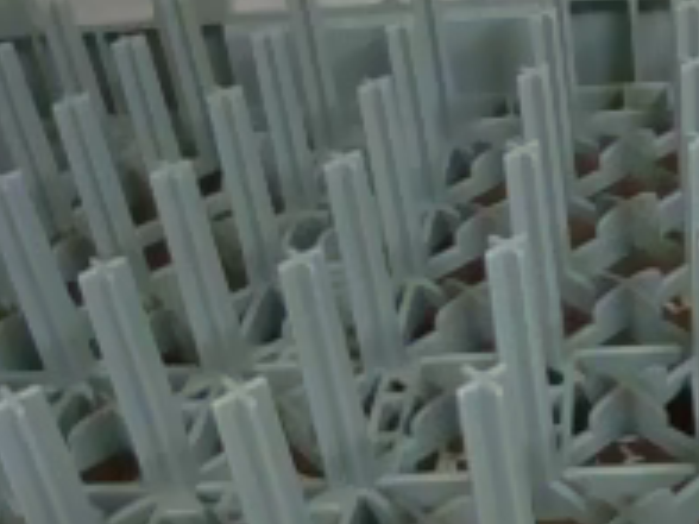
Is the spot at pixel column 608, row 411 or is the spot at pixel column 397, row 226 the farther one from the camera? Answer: Out of the spot at pixel column 608, row 411 and the spot at pixel column 397, row 226, the one further from the camera is the spot at pixel column 397, row 226.
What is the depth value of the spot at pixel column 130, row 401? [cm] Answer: Measured from the camera, the spot at pixel column 130, row 401 is 33.7 cm away.
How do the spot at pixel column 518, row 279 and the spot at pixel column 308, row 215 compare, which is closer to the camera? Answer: Between the spot at pixel column 308, row 215 and the spot at pixel column 518, row 279, the nearer to the camera turns out to be the spot at pixel column 518, row 279.
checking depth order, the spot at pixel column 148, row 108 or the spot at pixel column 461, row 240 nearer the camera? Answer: Depth-wise, of the spot at pixel column 148, row 108 and the spot at pixel column 461, row 240, the nearer is the spot at pixel column 461, row 240.
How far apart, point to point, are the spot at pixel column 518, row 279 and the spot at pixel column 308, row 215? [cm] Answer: Taking depth into account, the spot at pixel column 518, row 279 and the spot at pixel column 308, row 215 are 18.3 cm apart.
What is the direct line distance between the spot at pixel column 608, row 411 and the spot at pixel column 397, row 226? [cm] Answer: The spot at pixel column 608, row 411 and the spot at pixel column 397, row 226 are 11.7 cm apart.
